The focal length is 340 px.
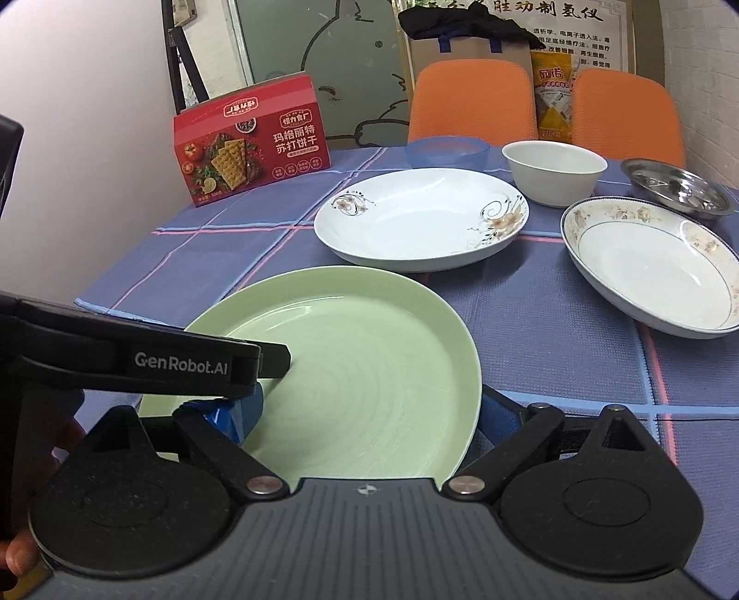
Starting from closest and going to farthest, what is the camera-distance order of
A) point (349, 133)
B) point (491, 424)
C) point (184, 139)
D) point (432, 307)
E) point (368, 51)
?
point (491, 424) → point (432, 307) → point (184, 139) → point (368, 51) → point (349, 133)

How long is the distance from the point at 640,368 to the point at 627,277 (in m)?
0.086

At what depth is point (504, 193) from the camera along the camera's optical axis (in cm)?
28.2

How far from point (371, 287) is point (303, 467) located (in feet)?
0.324

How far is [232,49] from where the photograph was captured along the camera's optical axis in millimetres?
1338

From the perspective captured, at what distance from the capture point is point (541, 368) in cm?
16.5

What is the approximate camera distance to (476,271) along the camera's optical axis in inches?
9.38

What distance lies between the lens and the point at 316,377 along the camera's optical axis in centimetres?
15.9

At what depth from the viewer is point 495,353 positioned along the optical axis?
180mm

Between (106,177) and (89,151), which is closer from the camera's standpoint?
(89,151)

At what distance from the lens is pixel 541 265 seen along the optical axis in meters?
0.233

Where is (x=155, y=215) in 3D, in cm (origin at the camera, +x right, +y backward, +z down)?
(-45.2, -61.5, -18.0)

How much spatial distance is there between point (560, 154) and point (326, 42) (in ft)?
4.554

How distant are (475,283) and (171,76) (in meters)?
0.743

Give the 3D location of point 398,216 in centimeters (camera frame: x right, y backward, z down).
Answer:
(2.8, -32.0, -8.0)

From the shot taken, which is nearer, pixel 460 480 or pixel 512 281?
pixel 460 480

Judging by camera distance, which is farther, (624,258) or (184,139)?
(184,139)

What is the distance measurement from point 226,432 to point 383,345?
0.087 m

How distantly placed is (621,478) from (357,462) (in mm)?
98

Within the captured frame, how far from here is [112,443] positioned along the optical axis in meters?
0.065

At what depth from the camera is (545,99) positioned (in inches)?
36.89

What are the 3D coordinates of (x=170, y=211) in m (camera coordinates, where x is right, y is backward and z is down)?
(-0.435, -0.649, -0.195)

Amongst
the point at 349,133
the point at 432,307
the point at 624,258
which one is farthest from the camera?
the point at 349,133
